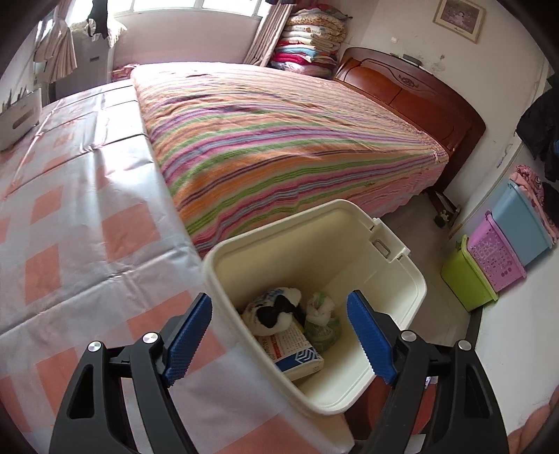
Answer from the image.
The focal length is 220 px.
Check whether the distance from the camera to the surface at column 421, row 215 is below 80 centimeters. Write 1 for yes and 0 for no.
0

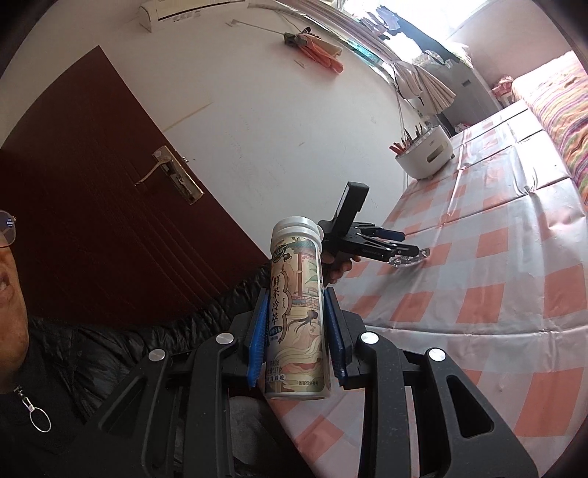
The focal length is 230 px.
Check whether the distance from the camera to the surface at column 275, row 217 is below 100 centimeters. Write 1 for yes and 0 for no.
1

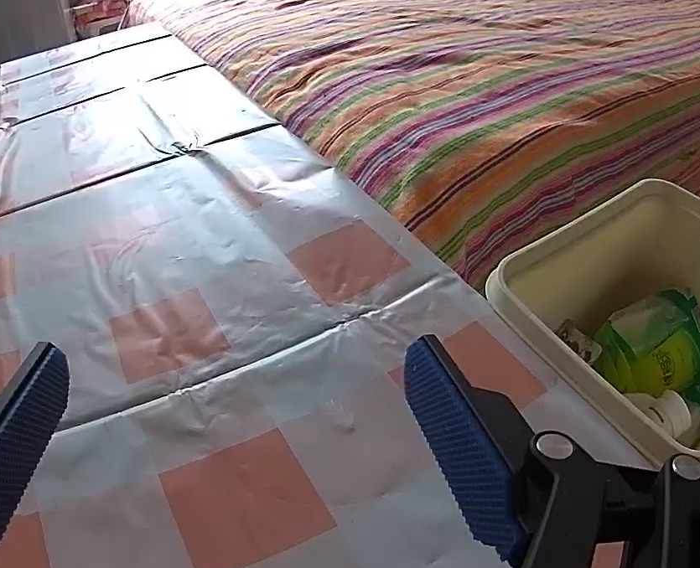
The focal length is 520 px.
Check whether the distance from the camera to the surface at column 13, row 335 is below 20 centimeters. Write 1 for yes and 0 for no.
0

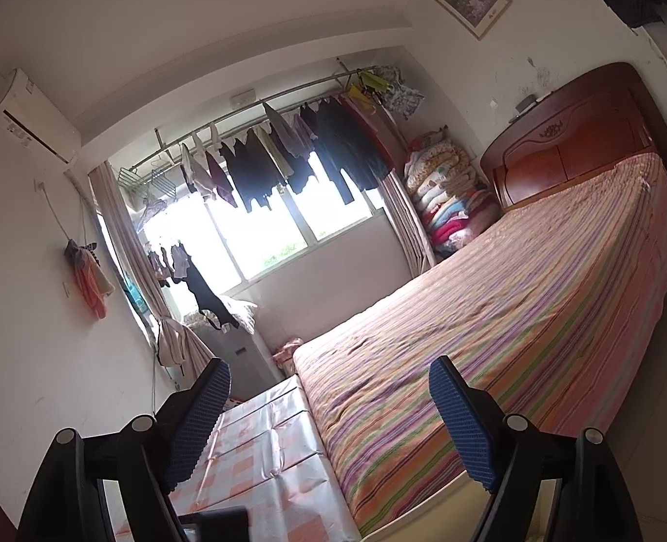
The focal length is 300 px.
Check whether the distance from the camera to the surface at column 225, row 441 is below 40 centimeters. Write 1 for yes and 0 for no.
0

